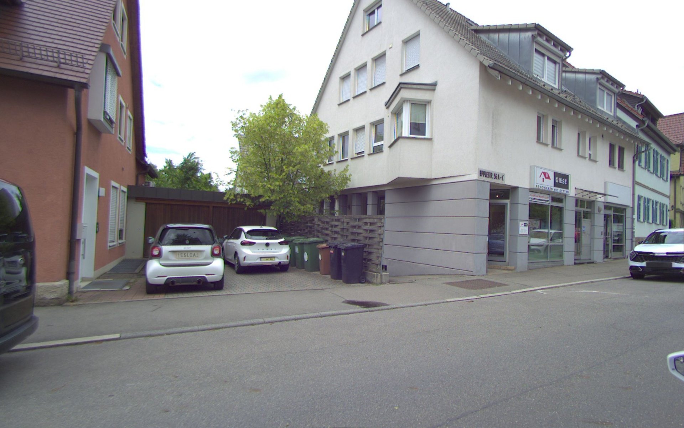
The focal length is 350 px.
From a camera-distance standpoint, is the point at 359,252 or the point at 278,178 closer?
the point at 359,252

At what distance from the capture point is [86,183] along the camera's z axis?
8.87 m

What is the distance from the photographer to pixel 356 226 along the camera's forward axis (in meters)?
10.4

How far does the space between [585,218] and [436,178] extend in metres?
8.76

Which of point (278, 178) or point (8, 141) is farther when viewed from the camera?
point (278, 178)

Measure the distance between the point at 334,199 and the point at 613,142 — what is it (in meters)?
14.8

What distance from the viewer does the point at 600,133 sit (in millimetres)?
16706

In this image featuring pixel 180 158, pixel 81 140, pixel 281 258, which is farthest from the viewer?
pixel 180 158

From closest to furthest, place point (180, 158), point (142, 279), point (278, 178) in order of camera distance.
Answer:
point (142, 279) < point (278, 178) < point (180, 158)

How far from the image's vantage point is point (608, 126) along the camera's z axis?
16239 millimetres

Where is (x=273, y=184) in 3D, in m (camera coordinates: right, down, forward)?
(-2.79, -1.21, 13.67)

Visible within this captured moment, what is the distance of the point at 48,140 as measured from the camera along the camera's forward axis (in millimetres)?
6423

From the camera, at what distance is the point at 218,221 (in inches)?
602

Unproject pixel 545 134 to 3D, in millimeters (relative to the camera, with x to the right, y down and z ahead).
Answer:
(7784, -3063, 13602)

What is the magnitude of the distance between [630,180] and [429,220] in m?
14.0

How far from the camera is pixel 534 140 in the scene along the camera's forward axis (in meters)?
13.1

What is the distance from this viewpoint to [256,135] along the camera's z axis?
1367cm

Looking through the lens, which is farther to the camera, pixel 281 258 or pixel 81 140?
pixel 281 258

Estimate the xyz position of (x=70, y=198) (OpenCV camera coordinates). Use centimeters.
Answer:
(-539, -35, 689)

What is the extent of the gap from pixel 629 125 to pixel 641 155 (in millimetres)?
3155

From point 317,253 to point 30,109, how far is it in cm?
748

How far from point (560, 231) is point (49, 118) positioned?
16.5 metres

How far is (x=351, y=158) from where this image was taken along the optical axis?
1640cm
